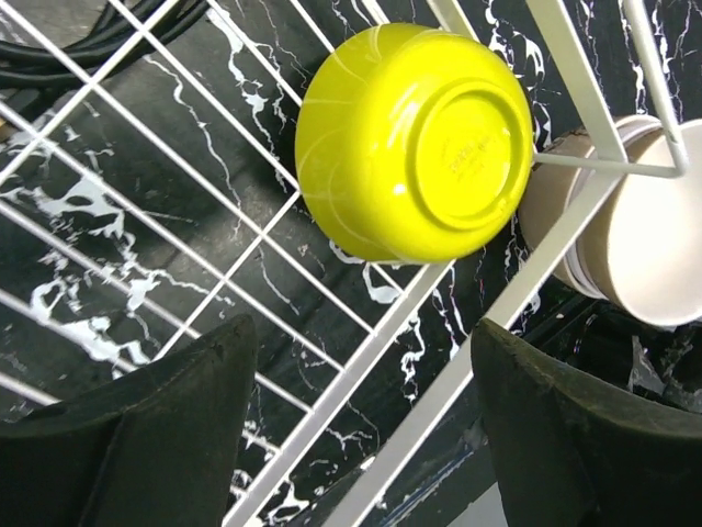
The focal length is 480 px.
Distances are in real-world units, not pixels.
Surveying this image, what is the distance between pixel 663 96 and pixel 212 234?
0.204 meters

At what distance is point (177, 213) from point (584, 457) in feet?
0.694

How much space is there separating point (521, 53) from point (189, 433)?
0.997 ft

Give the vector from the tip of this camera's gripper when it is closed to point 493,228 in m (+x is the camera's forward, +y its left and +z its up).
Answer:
(0.060, -0.060, 0.035)

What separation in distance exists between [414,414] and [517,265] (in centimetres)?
18.8

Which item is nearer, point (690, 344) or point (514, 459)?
point (514, 459)

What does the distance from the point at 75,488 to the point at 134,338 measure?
198mm

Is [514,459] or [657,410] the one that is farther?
[514,459]

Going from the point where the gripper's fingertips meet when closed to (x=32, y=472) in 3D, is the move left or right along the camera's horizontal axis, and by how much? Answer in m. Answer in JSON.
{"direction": "left", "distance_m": 0.038}

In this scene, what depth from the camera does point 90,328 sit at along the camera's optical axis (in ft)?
0.760

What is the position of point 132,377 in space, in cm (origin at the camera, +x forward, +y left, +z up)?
(9.5, 4.3, -2.2)

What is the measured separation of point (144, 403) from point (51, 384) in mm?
189

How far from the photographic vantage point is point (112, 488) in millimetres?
68

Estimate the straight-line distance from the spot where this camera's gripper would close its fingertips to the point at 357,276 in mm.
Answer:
143

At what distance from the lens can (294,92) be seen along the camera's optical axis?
24.5 cm

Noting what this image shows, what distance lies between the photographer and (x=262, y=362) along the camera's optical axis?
279 mm

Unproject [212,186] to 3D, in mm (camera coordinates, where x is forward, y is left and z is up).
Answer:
(239, 69, 38)

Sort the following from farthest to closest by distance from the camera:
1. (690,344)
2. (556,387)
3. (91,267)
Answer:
1. (690,344)
2. (91,267)
3. (556,387)

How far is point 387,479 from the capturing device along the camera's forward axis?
0.641ft

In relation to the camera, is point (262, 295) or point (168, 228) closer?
point (168, 228)

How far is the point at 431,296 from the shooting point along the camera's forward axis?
0.323 meters

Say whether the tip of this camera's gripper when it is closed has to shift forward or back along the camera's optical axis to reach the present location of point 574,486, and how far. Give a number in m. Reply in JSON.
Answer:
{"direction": "back", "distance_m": 0.075}

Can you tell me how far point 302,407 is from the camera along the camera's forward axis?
0.300 m

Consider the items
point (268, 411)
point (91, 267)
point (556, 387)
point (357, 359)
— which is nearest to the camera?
point (556, 387)

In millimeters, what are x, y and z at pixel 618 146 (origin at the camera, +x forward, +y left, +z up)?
(205, -119, 52)

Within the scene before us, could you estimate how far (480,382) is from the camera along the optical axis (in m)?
0.138

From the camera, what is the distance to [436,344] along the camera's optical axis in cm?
33.7
